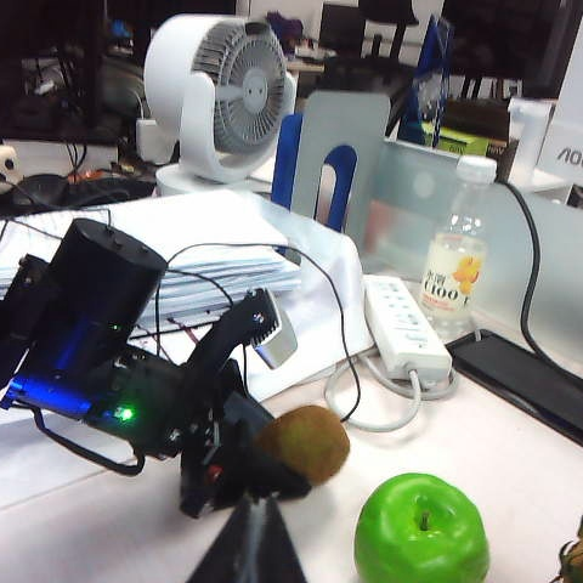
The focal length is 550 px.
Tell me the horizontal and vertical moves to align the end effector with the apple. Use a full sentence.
To aim the arm at the apple, jog it 2.7 inches right and 7.8 inches down.
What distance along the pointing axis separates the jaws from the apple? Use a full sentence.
The along-axis distance from the fingertips to the apple works out to 5.3 inches.
